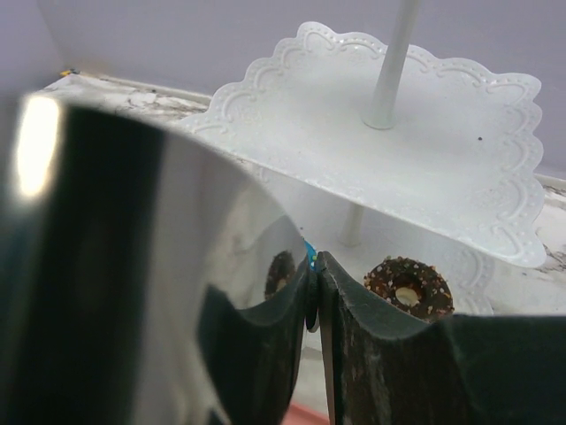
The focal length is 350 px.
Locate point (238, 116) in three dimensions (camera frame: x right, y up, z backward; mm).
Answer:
(-30, 63, -222)

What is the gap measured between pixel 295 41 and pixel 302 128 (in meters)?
0.110

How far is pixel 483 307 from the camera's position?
27.6 cm

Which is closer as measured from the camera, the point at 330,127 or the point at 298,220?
the point at 330,127

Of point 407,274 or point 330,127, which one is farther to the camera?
point 407,274

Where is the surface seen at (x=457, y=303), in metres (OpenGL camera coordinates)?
(0.140, -0.072, -0.279)

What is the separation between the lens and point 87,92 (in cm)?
53.0

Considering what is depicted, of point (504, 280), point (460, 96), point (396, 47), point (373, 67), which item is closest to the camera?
point (396, 47)

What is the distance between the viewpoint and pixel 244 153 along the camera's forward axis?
199 mm

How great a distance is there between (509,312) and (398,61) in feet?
0.732

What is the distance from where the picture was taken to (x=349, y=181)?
18.5 centimetres

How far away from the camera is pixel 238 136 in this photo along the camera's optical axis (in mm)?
211

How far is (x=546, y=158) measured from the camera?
39.7 centimetres

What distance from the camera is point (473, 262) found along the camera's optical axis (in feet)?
1.009

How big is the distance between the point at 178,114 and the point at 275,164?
0.348 meters

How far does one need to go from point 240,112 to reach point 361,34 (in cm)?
14.8

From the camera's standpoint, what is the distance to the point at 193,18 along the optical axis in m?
0.461

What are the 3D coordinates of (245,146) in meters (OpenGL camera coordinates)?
(-0.024, 0.040, -0.205)

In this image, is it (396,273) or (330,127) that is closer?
(330,127)

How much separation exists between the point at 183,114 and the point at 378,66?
301mm

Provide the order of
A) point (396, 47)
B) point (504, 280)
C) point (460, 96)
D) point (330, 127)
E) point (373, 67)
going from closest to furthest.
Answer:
point (396, 47) < point (330, 127) < point (460, 96) < point (373, 67) < point (504, 280)

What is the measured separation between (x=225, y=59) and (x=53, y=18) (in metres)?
0.317

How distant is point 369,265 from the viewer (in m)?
0.309
